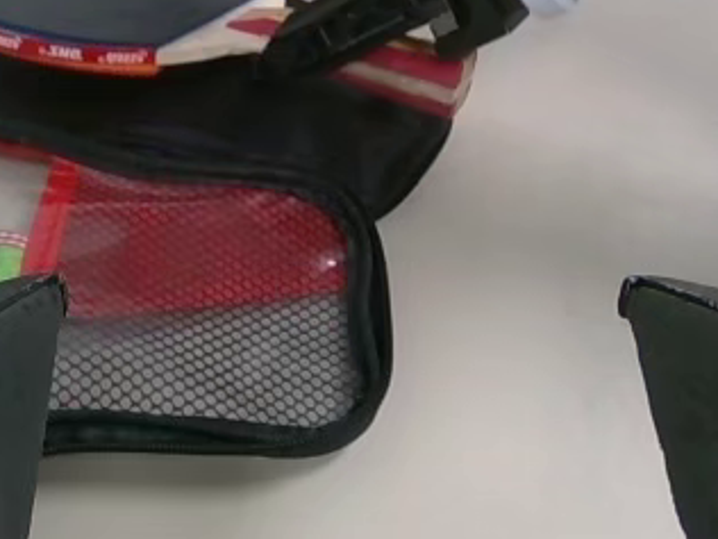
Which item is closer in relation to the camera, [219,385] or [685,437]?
[685,437]

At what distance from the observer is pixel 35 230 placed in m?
0.300

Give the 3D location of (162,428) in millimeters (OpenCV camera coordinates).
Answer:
(-54, 44, 246)

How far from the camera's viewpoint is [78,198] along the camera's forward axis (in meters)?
0.310

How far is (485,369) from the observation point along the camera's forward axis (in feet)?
0.950

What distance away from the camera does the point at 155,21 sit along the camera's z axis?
0.343 metres

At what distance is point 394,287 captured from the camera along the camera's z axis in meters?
0.310

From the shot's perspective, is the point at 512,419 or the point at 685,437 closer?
the point at 685,437

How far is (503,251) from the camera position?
327mm

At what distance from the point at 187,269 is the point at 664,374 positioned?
212 mm

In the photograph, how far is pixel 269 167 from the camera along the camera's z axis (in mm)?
320

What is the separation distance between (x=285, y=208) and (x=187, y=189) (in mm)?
36

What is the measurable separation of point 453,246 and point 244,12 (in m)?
0.129

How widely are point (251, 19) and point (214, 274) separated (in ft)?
0.393

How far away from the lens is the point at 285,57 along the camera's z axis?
0.344 m

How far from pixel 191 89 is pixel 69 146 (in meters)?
0.057

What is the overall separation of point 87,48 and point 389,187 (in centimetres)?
12.4

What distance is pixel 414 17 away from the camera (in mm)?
320

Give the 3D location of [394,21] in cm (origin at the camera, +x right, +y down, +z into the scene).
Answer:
(1.2, -9.0, 32.2)

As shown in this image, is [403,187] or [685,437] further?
[403,187]

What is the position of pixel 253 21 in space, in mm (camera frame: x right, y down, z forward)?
(-43, -100, 355)
